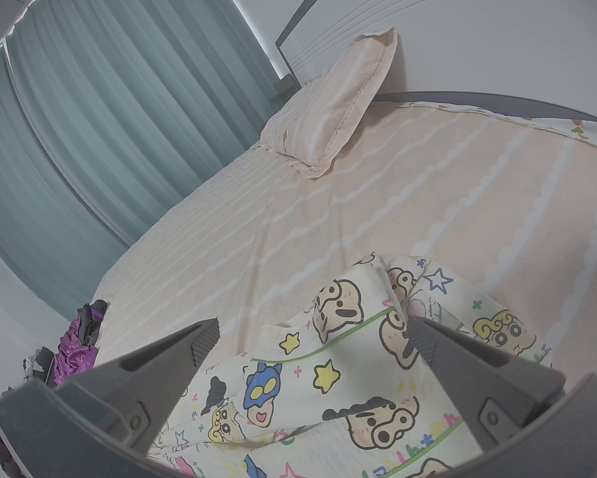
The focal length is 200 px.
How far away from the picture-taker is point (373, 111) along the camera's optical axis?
50.4 cm

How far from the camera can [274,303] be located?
0.793 ft

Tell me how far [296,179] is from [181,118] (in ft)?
4.141

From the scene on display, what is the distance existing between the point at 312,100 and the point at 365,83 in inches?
5.45

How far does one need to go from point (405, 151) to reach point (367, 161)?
72mm

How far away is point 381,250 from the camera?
0.703 ft

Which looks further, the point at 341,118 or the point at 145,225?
the point at 145,225

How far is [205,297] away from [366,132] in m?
0.496

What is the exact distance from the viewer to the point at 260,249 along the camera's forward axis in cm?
33.3

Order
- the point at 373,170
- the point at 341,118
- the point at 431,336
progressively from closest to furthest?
the point at 431,336 < the point at 373,170 < the point at 341,118

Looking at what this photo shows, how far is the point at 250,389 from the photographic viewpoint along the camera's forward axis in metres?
0.153

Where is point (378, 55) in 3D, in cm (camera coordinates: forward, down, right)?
(35.0, -44.2, 19.2)

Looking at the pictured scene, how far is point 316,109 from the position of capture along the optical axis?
418 mm

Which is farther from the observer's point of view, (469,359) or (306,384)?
(306,384)

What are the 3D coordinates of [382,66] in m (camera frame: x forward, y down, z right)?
(0.356, -0.410, 0.200)

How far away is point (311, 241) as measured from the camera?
28.2cm

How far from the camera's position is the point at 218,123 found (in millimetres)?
1242

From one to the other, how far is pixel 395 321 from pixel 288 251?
0.636 ft

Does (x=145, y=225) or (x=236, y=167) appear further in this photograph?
(x=145, y=225)

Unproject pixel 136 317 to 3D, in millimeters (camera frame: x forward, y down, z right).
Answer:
(424, 208, -418)

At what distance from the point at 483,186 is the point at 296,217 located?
28.1 centimetres

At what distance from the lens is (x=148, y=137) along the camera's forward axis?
3.612 feet

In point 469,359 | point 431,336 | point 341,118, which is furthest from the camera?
point 341,118
